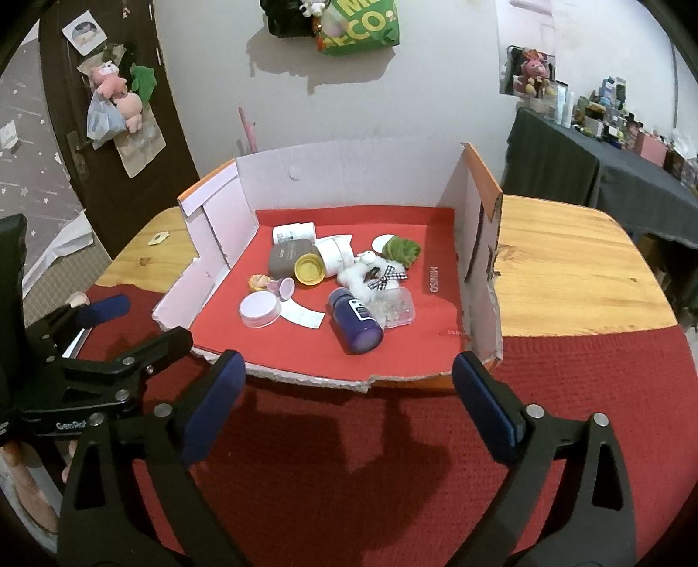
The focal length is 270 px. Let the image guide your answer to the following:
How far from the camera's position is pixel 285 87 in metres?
1.045

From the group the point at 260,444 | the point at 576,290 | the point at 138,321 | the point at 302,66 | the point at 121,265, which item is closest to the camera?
the point at 260,444

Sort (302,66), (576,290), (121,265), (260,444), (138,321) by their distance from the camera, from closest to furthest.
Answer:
1. (260,444)
2. (576,290)
3. (138,321)
4. (121,265)
5. (302,66)

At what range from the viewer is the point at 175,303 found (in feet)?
0.745

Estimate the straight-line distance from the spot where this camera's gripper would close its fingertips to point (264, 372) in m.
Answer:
0.061

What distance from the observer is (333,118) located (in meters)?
1.133

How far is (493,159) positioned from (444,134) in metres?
0.277

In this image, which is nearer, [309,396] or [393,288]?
[309,396]

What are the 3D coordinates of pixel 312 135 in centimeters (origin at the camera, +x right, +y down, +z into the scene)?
(-17.6, -71.7, 121.1)

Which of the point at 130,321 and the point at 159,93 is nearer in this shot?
the point at 130,321

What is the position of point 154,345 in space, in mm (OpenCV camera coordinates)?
(-105, 36, 116)

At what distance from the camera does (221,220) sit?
29.0 centimetres

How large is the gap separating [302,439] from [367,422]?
4.7 cm

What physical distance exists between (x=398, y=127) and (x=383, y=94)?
0.174m

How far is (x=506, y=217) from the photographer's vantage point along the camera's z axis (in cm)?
32.2

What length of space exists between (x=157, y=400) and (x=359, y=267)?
9.43 inches

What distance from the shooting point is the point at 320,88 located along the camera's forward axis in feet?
3.381

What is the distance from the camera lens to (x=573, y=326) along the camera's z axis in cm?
18.8

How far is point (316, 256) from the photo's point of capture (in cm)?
26.0

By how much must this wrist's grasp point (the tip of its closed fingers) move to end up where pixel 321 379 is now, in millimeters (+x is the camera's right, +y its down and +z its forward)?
(-16, 21, 17)

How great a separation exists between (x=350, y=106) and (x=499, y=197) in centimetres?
120.2

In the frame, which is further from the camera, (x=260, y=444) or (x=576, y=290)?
(x=576, y=290)

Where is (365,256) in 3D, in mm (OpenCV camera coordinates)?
(18, -21, 259)

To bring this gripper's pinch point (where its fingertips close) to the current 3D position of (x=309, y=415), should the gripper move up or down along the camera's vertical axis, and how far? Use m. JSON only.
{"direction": "down", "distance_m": 0.063}

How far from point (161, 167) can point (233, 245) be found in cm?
140.3

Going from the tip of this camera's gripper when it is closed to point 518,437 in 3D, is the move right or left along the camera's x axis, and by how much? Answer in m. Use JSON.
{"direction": "right", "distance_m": 0.048}

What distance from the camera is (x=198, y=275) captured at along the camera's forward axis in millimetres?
260
